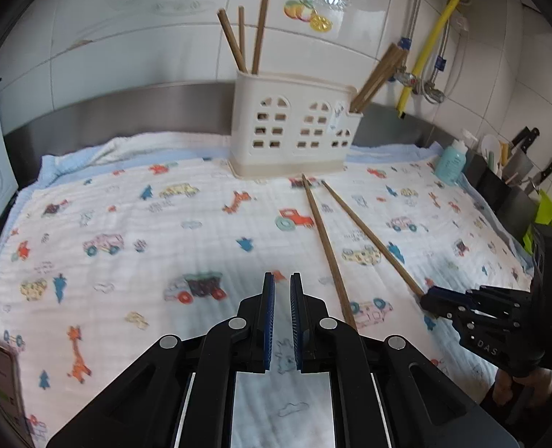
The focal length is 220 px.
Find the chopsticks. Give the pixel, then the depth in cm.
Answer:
[327,242], 23.3 cm

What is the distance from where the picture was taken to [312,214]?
0.877 feet

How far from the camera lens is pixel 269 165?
0.985 ft

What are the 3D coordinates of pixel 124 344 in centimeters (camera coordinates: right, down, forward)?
(-11.7, 9.2, 12.3)

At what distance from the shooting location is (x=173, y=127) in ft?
1.07

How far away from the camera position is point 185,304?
16.2cm

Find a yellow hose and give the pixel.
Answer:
[428,47]

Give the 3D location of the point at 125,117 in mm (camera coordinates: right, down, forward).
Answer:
(-253, -177, 279)

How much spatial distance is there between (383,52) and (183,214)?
524 mm

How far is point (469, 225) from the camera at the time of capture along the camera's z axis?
0.33 meters

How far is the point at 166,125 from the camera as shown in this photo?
321 millimetres

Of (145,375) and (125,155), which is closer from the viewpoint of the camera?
(145,375)

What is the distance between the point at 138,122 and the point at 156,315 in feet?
1.03

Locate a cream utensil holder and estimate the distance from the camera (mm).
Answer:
(291,130), 272 mm

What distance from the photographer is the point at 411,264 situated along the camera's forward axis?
0.23 m

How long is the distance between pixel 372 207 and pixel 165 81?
0.39 meters

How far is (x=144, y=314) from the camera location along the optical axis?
14.6 cm

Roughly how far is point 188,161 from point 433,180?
53.2 cm

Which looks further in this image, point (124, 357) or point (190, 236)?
point (190, 236)

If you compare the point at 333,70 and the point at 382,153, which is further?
the point at 382,153
